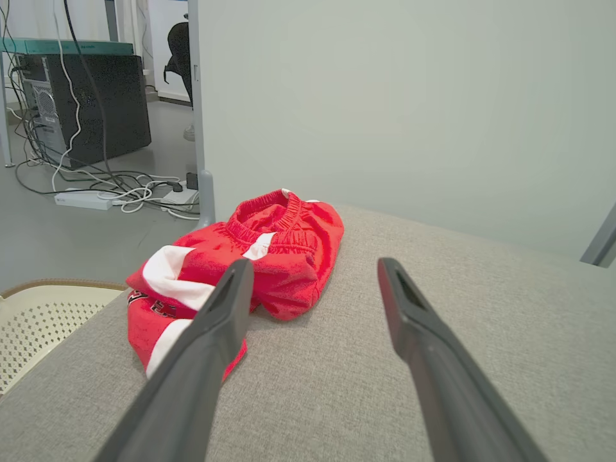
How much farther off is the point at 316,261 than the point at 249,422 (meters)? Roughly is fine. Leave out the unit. 0.07
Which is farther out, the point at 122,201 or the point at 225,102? point at 122,201
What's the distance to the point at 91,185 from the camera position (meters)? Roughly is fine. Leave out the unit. 1.29
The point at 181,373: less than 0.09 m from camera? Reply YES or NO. YES
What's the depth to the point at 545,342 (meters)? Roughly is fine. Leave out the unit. 0.26
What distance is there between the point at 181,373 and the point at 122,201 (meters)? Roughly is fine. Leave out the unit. 1.36
